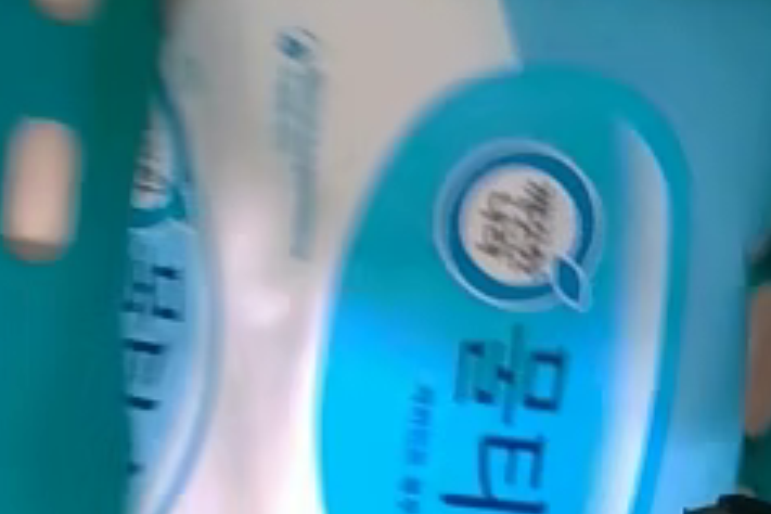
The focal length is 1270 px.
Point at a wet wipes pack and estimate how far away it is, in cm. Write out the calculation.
Pixel: (479, 115)
Endpoints: (124, 306), (739, 395)
Size in pixels = √((739 - 124)² + (395 - 306)²) = 621 px
Physical size ≈ 8.5 cm
Depth = focal length × physical size / size in pixels = 1270 × 8.5 / 621 = 17.4 cm
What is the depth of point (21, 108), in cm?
19.4
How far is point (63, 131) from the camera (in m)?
0.195
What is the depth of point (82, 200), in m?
0.197
